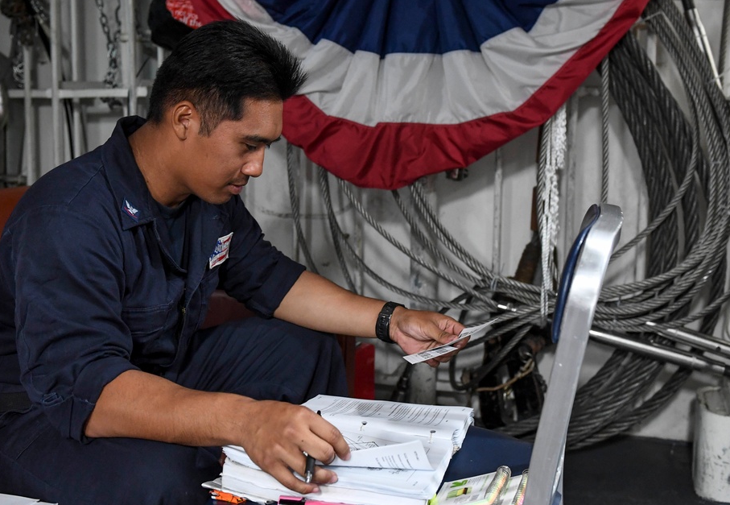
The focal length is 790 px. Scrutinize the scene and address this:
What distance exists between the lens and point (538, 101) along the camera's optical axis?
2.07m

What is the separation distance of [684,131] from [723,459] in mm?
886

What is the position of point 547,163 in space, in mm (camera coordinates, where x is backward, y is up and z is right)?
(-2206, 247, 506)

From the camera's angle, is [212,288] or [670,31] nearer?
[212,288]

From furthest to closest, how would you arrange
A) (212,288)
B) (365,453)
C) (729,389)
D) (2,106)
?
(2,106) → (729,389) → (212,288) → (365,453)

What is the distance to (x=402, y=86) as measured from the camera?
2162 mm

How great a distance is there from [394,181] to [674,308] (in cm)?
87

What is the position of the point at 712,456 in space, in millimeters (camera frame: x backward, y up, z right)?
(-2072, -531, 906)

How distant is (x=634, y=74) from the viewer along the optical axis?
2.21 m

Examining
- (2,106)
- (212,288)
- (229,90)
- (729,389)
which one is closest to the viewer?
(229,90)

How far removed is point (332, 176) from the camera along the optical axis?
8.77ft

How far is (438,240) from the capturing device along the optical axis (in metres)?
2.55

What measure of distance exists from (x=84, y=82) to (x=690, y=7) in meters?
1.96

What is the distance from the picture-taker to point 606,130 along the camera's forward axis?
7.47ft

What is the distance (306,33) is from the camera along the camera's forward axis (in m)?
2.16

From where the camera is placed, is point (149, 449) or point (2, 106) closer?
point (149, 449)

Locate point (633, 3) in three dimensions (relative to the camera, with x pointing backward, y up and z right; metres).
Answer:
(-1.97, 0.61, 0.66)

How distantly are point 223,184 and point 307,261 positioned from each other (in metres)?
1.18

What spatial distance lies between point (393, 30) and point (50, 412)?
1431 mm

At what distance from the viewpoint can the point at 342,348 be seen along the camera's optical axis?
1809 mm

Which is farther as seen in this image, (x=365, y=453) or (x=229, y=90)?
(x=229, y=90)

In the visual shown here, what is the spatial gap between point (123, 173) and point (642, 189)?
1.63 metres

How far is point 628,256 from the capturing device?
2467 millimetres
